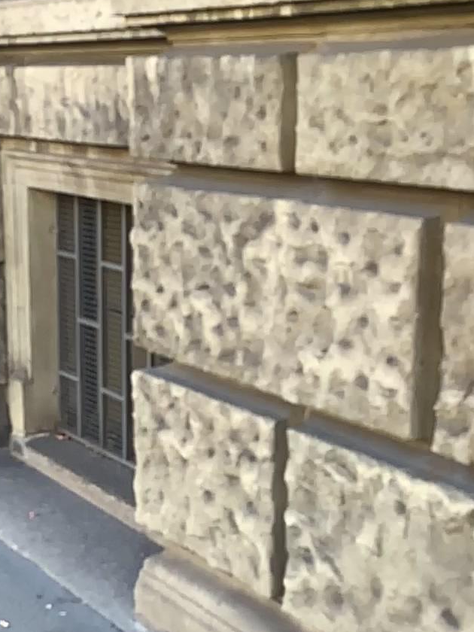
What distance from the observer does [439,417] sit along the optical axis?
2.29 metres

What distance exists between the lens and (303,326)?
103 inches

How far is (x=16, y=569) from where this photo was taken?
3.71m

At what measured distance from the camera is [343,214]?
97.1 inches

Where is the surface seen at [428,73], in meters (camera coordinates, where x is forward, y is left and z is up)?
(2.23, -0.35, 0.45)

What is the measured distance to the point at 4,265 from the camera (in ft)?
15.7

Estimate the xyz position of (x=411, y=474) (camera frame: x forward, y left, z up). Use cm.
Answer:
(236, -35, -31)

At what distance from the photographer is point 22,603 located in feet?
11.4

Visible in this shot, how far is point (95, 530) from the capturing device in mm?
3988

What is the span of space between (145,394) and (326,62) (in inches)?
42.8

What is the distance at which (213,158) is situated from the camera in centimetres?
279

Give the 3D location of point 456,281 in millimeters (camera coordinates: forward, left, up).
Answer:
(2200, -404, 62)

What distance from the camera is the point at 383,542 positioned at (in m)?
2.44
